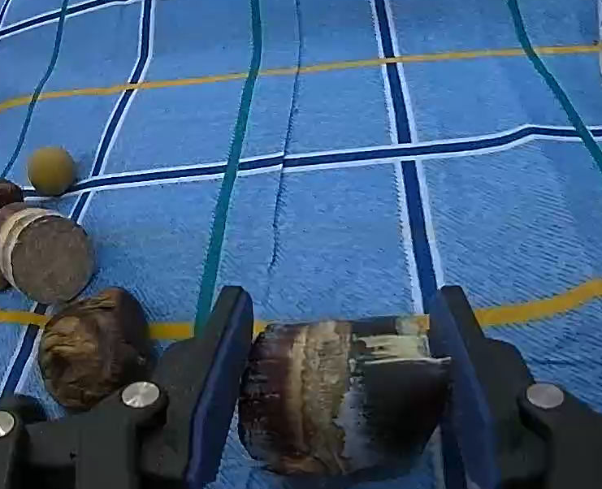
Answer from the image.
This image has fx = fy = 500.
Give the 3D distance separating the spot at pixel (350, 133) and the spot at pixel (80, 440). About 6.8 inches.
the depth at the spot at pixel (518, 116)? About 7.7 inches.
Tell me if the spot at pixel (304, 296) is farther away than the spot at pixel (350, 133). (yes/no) No.
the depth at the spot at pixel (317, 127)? About 8.7 inches.
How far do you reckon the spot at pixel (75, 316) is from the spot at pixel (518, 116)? About 7.4 inches.
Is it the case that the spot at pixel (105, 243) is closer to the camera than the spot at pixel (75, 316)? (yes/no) No.
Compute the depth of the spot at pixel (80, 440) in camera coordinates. About 2.8 inches.
